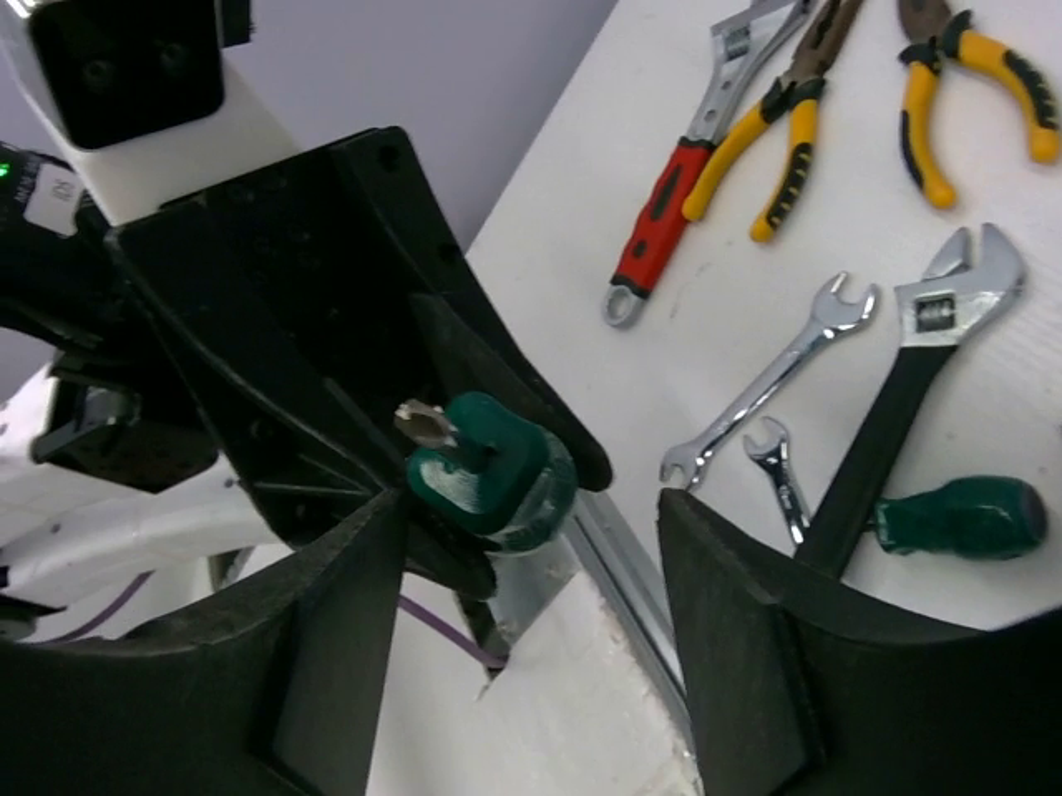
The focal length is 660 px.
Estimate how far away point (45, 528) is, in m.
0.396
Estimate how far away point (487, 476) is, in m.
0.134
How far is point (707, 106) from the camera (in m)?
0.426
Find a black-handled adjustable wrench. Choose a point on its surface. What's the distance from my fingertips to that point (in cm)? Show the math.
Where the fingertips would meet: pixel (530, 505), depth ≈ 14.9 cm
Black-handled adjustable wrench: pixel (959, 297), depth ≈ 28.6 cm
Forward = object depth - fingertip depth = 28.6 - 14.9 = 13.7 cm
Right of the fingertips ≈ 18.8 cm
Down from the fingertips ≈ -7.0 cm
Total distance = √(forward² + right² + down²) = √(13.7² + 18.8² + (-7.0)²) = 24.3 cm
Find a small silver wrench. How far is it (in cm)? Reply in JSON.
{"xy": [769, 455], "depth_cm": 34.8}
